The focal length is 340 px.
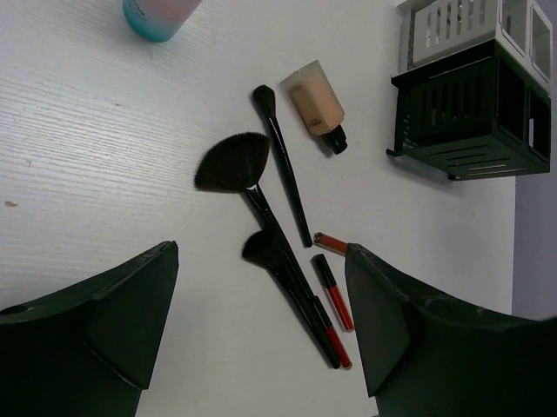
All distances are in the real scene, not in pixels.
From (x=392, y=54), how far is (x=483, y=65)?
0.424 feet

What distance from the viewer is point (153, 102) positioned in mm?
278

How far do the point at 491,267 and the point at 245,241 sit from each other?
0.550 meters

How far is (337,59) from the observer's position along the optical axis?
1.330 ft

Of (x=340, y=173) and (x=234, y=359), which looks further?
(x=340, y=173)

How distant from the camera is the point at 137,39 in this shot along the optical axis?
10.68 inches

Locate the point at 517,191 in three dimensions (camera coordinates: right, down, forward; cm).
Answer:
(55.0, -4.5, 75.7)

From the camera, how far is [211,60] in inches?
12.17

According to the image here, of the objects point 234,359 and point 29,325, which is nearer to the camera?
point 29,325

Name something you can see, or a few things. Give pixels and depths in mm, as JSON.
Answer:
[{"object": "fan brush", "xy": [234, 168], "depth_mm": 307}]

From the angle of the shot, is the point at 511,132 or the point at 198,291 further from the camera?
the point at 511,132

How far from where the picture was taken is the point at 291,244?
1.175 ft

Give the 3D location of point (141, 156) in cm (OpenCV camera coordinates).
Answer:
(-10.4, -4.4, 27.1)

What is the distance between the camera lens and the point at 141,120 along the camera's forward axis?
10.69 inches

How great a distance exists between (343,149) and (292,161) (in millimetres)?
62

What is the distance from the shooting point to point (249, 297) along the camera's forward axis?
12.85 inches

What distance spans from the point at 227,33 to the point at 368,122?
0.690ft

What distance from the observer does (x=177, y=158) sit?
0.946 ft
